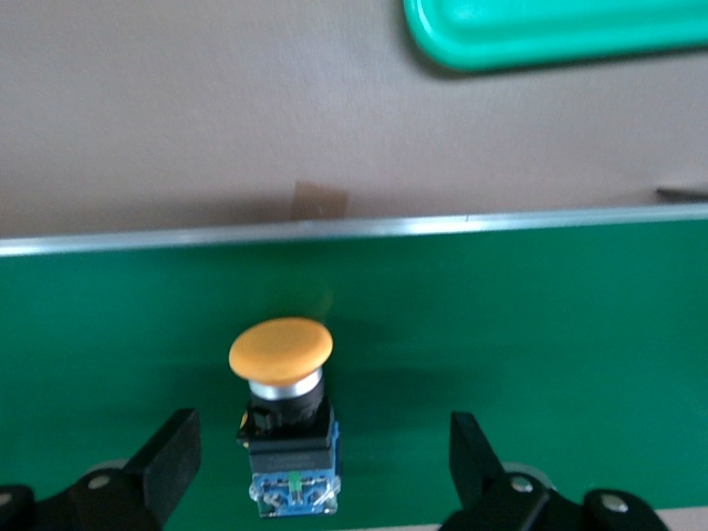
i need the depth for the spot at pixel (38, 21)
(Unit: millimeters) Estimated at 204 mm.
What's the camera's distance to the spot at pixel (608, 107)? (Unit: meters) It's about 0.224 m away.
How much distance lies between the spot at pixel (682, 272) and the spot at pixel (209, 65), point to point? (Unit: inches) 9.3 in or so.
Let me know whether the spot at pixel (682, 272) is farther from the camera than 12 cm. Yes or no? yes
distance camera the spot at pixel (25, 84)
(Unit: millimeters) 212 mm from the camera.
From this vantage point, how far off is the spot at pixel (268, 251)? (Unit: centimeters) The spot at pixel (268, 251) sits about 16.8 cm away.
